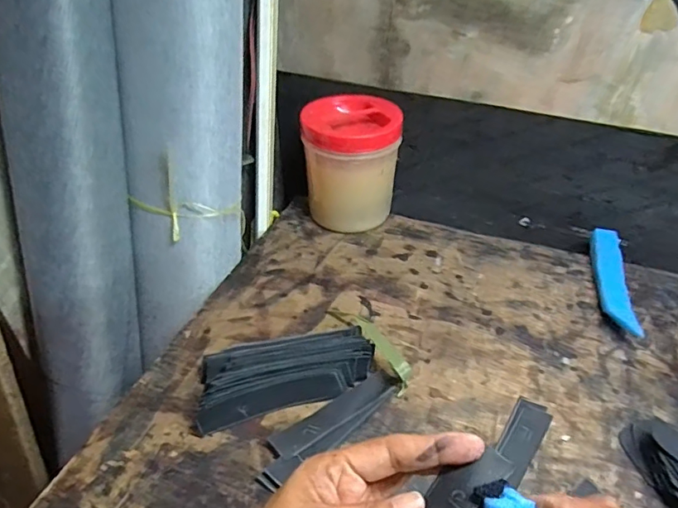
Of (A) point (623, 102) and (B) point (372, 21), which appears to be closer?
(A) point (623, 102)

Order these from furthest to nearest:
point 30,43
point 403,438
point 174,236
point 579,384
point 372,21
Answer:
point 372,21, point 174,236, point 579,384, point 30,43, point 403,438

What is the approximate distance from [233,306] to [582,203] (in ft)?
1.46

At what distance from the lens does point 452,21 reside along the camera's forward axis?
0.58m

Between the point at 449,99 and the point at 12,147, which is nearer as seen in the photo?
the point at 12,147

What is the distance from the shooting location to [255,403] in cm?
44.1

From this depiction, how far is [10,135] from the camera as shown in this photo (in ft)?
1.58

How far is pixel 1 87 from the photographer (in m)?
0.46

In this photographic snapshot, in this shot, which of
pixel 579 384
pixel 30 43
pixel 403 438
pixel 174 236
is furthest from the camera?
pixel 174 236

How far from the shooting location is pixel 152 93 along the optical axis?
494mm

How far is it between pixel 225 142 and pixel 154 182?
0.274 feet

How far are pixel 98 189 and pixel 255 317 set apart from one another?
0.20 metres

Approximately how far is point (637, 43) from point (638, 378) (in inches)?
13.53

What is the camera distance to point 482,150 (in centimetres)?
64.2

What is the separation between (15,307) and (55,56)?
276mm

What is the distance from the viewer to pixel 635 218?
0.62 m

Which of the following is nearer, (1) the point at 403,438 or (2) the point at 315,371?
(1) the point at 403,438

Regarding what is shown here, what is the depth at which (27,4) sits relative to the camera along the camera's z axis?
41.9 centimetres

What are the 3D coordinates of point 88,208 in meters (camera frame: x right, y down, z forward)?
(-0.240, -0.044, 0.499)

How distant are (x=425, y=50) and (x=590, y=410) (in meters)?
0.44

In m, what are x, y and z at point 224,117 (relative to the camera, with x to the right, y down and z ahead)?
(-0.113, -0.135, 0.510)

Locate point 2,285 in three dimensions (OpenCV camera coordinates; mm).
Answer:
(-349, 32, 544)

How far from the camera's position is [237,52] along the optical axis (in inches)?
19.46
